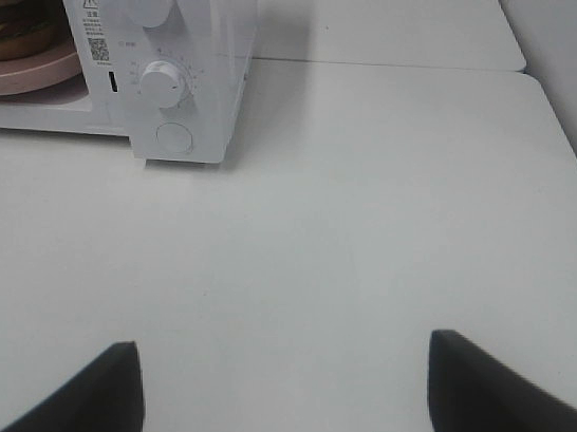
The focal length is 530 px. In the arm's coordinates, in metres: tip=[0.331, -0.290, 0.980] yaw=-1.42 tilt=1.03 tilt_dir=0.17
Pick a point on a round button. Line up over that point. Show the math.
Round button: at (175, 137)
Spot straight below the gripper: below the picture
Offset right in the picture ≈ -0.097 m
Offset up in the picture ≈ 0.340 m
Picture right, in the arm's axes = (cos(yaw), sin(yaw)) = (cos(-1.42), sin(-1.42)) = (0.150, -0.989)
Picture up, in the arm's axes = (-sin(yaw), cos(yaw)) = (0.989, 0.150)
Move = offset right · picture right + offset up · picture up = -0.097 · (0.150, -0.989) + 0.340 · (0.989, 0.150) = (0.322, 0.147) m
Target = tip + move = (0.331, -0.290) + (0.322, 0.147) = (0.653, -0.143) m
Length of the move = √(0.322² + 0.147²) = 0.354 m
Lined up to begin with (within 0.02 m)? 0.354 ≥ 0.02, so no
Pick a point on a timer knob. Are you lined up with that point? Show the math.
Timer knob: at (164, 85)
Spot straight below the gripper: below the picture
Offset right in the picture ≈ -0.094 m
Offset up in the picture ≈ 0.331 m
Picture right, in the arm's axes = (cos(yaw), sin(yaw)) = (cos(-1.42), sin(-1.42)) = (0.150, -0.989)
Picture up, in the arm's axes = (-sin(yaw), cos(yaw)) = (0.989, 0.150)
Move = offset right · picture right + offset up · picture up = -0.094 · (0.150, -0.989) + 0.331 · (0.989, 0.150) = (0.313, 0.143) m
Target = tip + move = (0.331, -0.290) + (0.313, 0.143) = (0.644, -0.147) m
Length of the move = √(0.313² + 0.143²) = 0.344 m
Lined up (within 0.02 m)? 0.344 ≥ 0.02, so no
